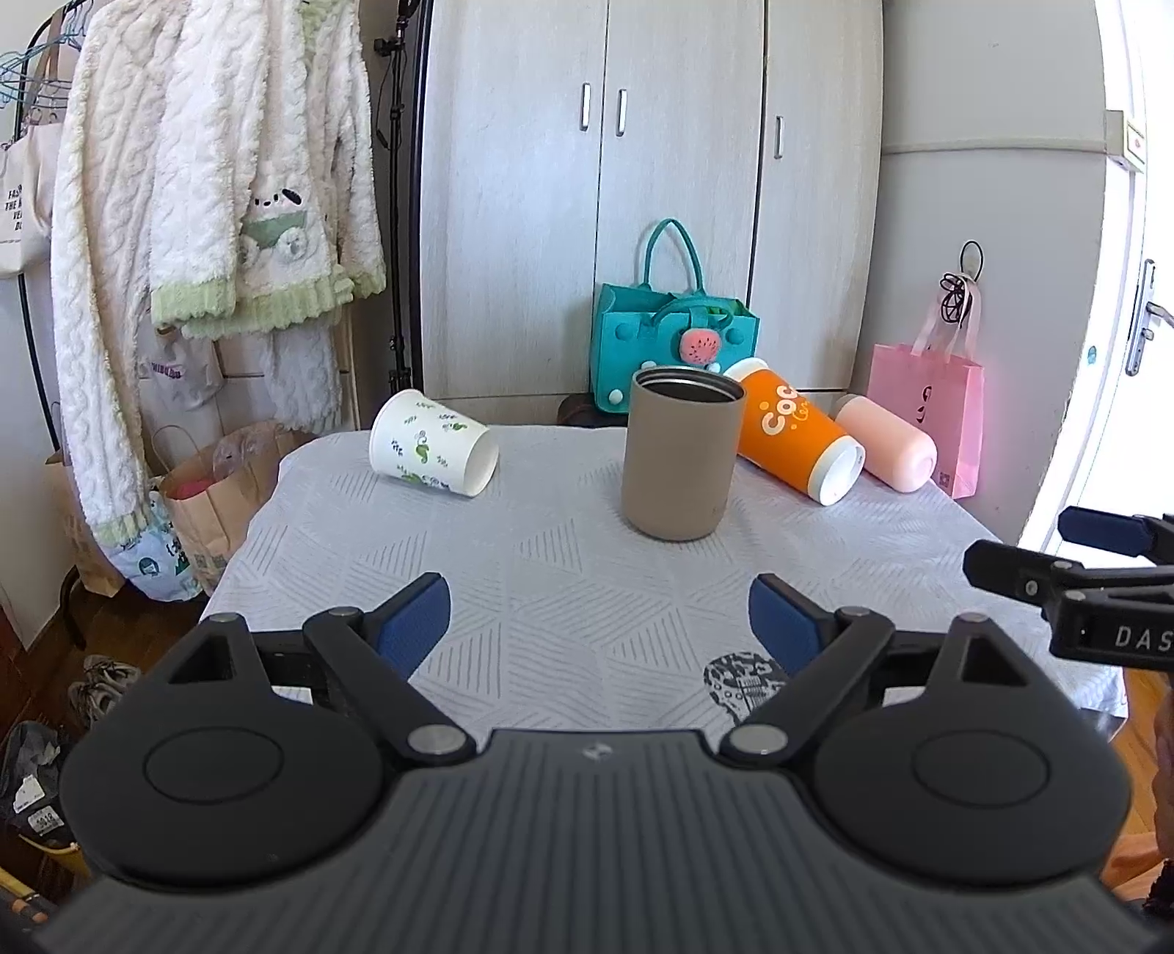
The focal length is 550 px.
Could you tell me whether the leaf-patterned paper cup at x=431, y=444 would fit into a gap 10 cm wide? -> Yes.
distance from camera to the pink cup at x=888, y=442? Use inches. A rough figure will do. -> 18 in.
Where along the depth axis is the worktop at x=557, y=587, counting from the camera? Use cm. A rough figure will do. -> 31 cm.
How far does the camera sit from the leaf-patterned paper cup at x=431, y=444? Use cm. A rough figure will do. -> 38 cm.
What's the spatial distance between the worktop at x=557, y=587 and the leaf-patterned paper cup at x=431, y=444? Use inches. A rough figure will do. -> 6 in.
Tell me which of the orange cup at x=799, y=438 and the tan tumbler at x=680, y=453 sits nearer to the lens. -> The tan tumbler.
